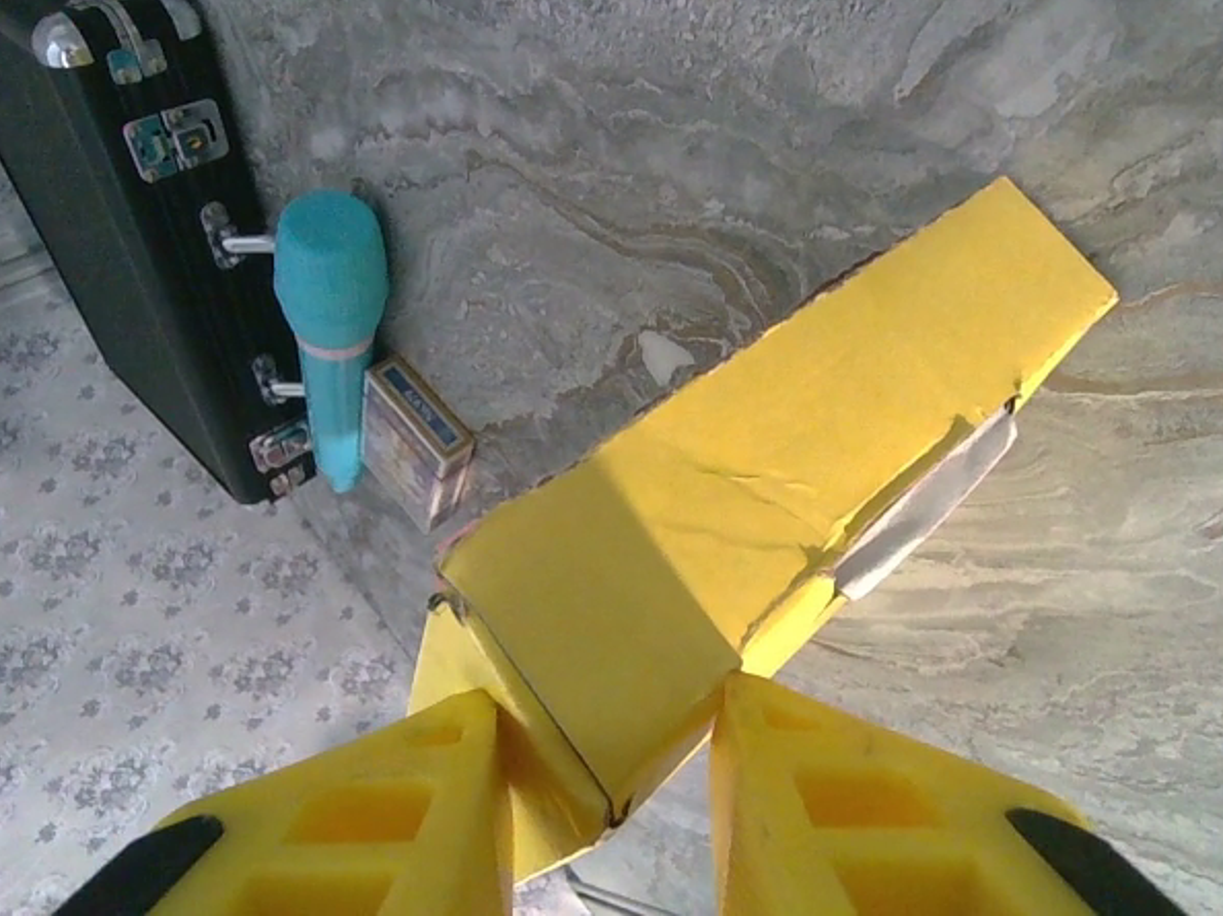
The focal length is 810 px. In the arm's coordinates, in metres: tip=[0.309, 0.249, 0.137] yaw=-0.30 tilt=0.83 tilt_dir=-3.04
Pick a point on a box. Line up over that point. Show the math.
Box: pixel (606, 597)
Going straight down, the gripper lands at: (615, 727)
Gap right in the picture ≈ -0.006 m
Gap up in the picture ≈ 0.015 m
Picture right, in the arm's axes = (cos(yaw), sin(yaw)) = (cos(-0.30), sin(-0.30)) = (0.955, -0.296)
Picture up, in the arm's axes = (-sin(yaw), cos(yaw)) = (0.296, 0.955)
Move = gap right × picture right + gap up × picture up = -0.006 × (0.955, -0.296) + 0.015 × (0.296, 0.955) = (-0.001, 0.016) m
New position = tip + move = (0.309, 0.249) + (-0.001, 0.016) = (0.308, 0.265) m
Length of the move = √((-0.001)² + 0.016²) = 0.016 m
Lined up to begin with (within 0.02 m)? 0.016 < 0.02, so yes
